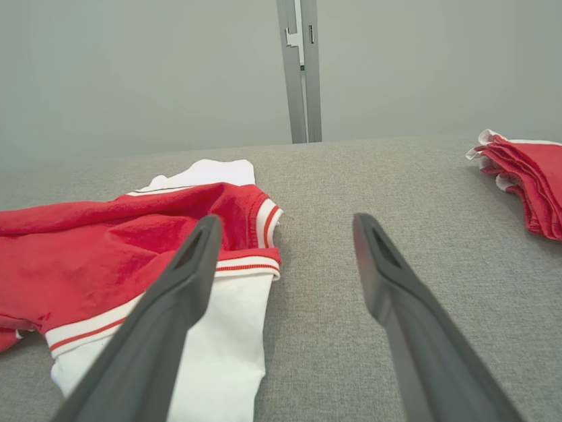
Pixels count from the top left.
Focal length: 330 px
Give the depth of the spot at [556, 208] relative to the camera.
It's 24.8 cm away.

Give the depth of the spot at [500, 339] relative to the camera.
It's 20.8 cm away.

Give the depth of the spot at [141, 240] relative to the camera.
It's 26.6 cm away.

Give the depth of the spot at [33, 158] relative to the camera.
It's 91.1 cm away.

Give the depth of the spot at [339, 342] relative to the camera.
It's 21.8 cm away.

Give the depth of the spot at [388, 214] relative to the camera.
It's 31.5 cm away.

